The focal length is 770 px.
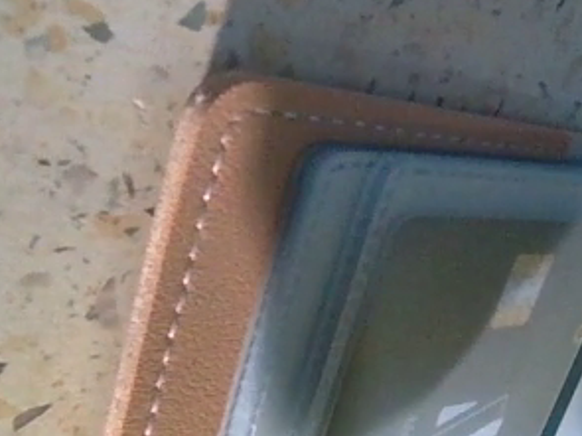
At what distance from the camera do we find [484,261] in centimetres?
9.4

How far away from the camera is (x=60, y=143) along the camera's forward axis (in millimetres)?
69

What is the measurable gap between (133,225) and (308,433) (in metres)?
0.032

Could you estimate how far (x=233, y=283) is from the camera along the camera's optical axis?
0.078 metres

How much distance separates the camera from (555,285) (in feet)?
0.346

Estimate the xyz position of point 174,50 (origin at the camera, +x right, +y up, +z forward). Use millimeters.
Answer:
(-10, 15, 71)

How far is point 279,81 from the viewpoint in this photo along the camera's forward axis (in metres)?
0.075

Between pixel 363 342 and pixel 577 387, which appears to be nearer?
pixel 363 342

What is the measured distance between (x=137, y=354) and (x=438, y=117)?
4.3 cm

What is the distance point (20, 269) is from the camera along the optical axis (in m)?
0.072

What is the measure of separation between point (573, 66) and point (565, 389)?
5.3 centimetres

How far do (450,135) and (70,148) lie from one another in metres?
0.044

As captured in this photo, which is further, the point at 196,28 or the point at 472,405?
the point at 472,405

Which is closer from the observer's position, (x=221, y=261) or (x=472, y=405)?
(x=221, y=261)

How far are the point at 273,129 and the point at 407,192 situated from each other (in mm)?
17

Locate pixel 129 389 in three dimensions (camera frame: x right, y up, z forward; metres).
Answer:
(-0.016, -0.017, 0.080)

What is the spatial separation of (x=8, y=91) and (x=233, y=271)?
0.086ft

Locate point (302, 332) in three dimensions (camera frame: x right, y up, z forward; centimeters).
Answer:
(0.1, -1.2, 8.3)

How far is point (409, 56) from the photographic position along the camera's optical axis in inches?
3.39

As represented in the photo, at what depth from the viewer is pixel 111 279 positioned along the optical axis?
77 mm

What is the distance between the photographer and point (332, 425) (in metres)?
0.091
